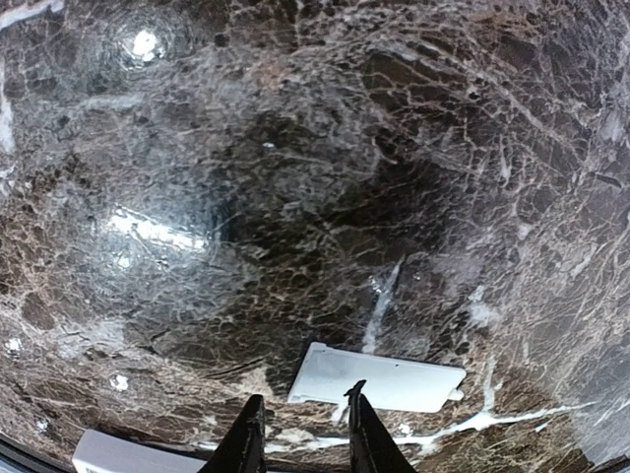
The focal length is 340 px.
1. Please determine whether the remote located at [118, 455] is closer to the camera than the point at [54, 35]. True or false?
false
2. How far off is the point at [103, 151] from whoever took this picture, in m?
0.075 m
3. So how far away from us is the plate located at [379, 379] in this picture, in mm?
108 mm
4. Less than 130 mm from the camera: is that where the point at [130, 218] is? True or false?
true
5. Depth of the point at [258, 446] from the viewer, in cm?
7.6 cm
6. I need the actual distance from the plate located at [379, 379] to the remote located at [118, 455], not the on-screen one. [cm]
11.6 cm
